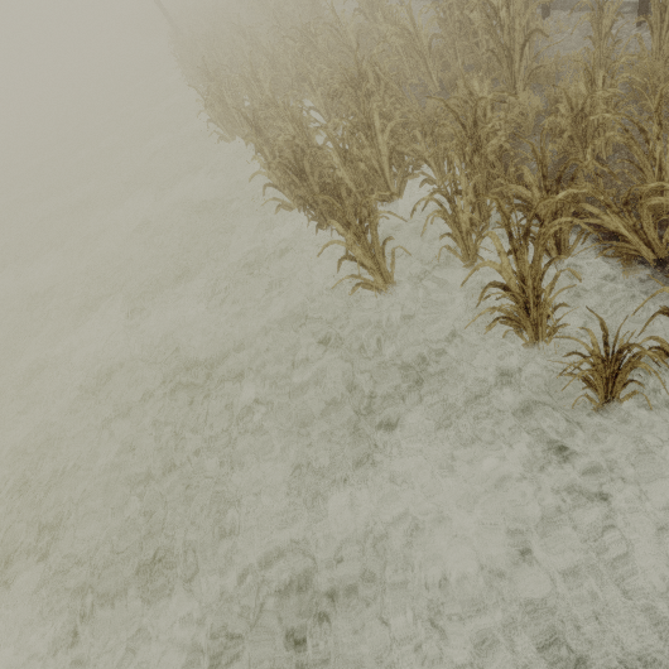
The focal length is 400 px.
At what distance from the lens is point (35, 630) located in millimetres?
4936

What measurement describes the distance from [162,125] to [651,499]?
64.7 feet

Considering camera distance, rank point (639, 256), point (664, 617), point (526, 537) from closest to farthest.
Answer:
1. point (664, 617)
2. point (526, 537)
3. point (639, 256)

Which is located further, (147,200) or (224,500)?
(147,200)

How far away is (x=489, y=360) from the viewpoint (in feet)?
14.7

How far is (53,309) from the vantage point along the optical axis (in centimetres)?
1022

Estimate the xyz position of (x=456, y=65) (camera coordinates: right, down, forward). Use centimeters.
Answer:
(229, -508, 737)

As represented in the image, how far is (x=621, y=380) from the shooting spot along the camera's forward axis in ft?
10.6

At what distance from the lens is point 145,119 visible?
18908 millimetres

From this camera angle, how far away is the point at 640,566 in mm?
3069

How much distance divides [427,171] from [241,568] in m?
6.41

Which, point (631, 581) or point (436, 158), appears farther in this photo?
point (436, 158)

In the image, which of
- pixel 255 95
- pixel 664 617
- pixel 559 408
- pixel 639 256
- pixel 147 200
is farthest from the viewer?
pixel 147 200

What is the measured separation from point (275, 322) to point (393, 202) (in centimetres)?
271

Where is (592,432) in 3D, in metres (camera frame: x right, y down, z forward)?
(2.29, 0.86, 3.67)

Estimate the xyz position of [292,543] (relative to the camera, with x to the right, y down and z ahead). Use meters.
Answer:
(-0.44, 2.13, 4.24)

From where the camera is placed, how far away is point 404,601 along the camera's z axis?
3558 mm

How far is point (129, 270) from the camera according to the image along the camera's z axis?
9.71 metres

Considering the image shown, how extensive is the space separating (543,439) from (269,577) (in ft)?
9.75

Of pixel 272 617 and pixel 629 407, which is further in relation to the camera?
pixel 272 617

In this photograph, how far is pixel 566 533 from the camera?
3354mm
